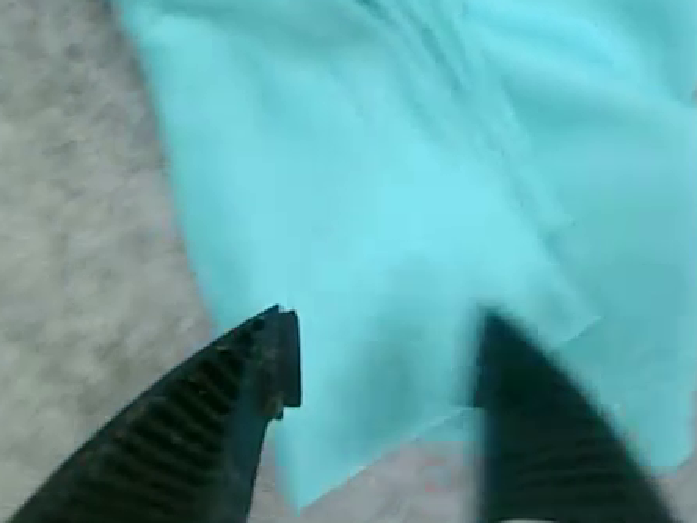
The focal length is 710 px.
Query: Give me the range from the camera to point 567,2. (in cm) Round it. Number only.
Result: 15
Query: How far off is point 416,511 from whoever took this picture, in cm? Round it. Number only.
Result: 23
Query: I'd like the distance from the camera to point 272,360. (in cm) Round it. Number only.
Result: 12
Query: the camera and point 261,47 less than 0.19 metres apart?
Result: Yes
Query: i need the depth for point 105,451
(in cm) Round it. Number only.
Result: 9
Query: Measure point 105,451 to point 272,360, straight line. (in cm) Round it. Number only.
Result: 3
